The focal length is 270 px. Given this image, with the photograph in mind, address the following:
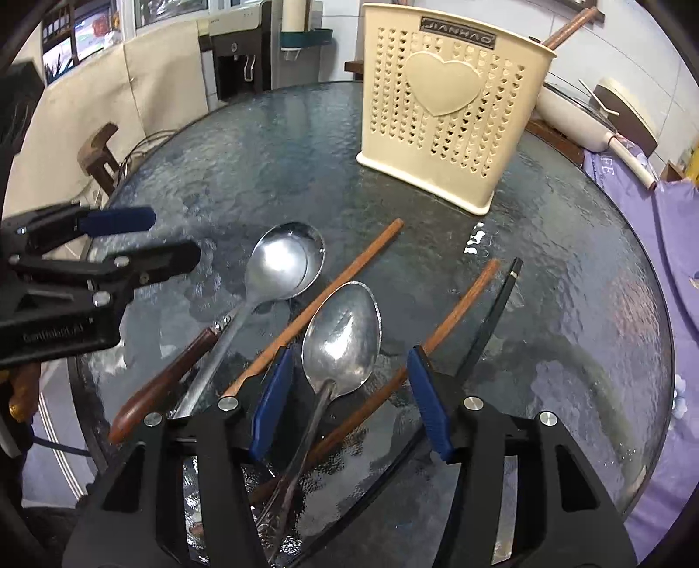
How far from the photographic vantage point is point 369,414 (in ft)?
0.384

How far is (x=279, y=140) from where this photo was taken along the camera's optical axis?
0.880 feet

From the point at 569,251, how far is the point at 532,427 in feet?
0.752

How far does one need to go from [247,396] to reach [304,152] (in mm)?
244

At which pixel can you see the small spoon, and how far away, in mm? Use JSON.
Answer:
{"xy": [343, 336], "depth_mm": 120}

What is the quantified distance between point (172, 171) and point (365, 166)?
212mm

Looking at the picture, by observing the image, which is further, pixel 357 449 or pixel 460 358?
pixel 460 358

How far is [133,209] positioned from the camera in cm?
13.3

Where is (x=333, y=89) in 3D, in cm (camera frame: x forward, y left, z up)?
(41.7, 2.9, 36.7)

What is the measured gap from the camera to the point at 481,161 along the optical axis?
0.569ft

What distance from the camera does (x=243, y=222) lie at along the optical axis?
187 mm

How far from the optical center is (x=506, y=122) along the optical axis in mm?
139

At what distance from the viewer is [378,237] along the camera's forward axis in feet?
0.585

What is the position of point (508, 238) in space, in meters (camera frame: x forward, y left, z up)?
(0.197, -0.135, 0.037)

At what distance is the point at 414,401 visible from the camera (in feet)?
0.400

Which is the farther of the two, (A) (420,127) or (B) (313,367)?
(A) (420,127)

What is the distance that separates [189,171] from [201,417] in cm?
26.1

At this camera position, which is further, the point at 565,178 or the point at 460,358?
the point at 565,178
